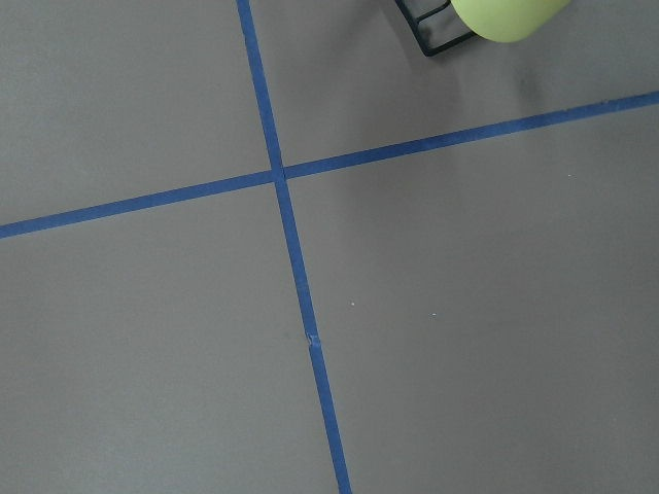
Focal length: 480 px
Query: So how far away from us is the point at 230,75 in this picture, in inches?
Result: It's about 14.9 in away.
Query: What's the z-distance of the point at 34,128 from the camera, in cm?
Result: About 37.8 cm.
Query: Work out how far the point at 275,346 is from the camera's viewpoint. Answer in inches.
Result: I'd say 15.1 in.
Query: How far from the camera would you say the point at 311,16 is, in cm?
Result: I'd estimate 37.7 cm.
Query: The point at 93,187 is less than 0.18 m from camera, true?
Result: no
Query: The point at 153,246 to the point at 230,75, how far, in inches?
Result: That's roughly 5.8 in.
